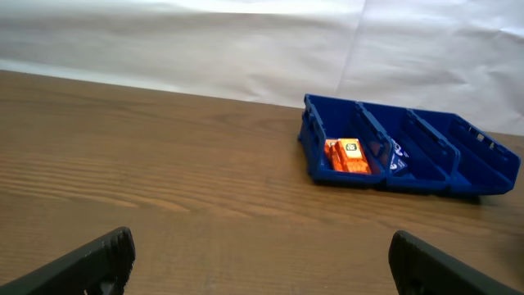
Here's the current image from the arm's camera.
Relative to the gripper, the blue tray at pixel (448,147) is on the right.
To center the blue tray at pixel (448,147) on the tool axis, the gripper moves 10.2 inches to the right and 3.7 inches down.
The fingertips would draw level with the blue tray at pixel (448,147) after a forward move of 11.4 inches.
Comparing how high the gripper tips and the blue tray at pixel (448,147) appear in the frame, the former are lower.
